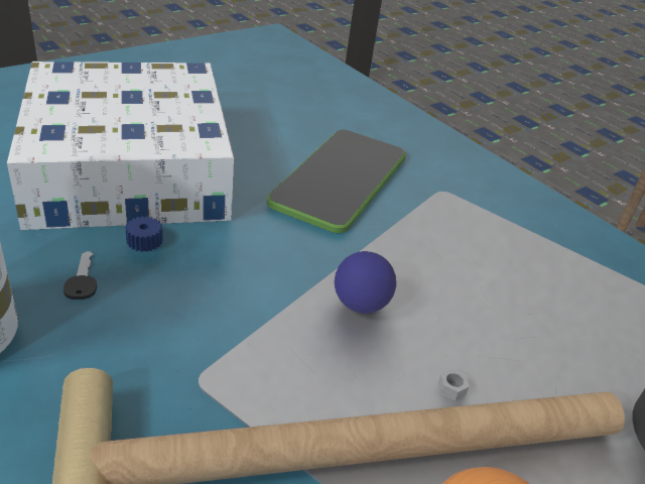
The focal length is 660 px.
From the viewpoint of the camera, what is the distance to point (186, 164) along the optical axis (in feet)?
1.613

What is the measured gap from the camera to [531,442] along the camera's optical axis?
38.2 centimetres

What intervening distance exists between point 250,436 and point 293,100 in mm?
453

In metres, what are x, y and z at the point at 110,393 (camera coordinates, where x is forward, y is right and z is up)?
(0.364, -0.118, -0.084)

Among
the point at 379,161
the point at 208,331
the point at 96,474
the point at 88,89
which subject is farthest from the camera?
the point at 379,161

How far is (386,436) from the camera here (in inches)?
14.04

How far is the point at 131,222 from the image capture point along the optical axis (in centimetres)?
49.5

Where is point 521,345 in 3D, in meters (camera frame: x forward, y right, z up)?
(0.458, 0.136, -0.071)

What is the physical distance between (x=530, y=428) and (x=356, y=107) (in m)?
0.434

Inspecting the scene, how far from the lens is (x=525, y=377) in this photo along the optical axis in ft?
1.426

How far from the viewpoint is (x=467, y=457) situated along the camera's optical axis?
38.0 centimetres

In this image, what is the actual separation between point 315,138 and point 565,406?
36.6 centimetres

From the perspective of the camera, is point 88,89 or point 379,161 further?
point 379,161

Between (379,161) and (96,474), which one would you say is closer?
(96,474)

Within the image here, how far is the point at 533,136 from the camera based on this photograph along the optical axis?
2682 millimetres

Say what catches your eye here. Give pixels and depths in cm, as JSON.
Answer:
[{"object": "phone", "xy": [337, 180], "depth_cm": 58.4}, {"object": "ball", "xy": [365, 281], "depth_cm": 43.6}, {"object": "box", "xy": [120, 145], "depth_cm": 49.1}, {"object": "gear", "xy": [144, 234], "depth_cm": 48.6}]

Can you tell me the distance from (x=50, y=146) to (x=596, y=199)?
2204 millimetres

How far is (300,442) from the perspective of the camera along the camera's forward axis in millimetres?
346
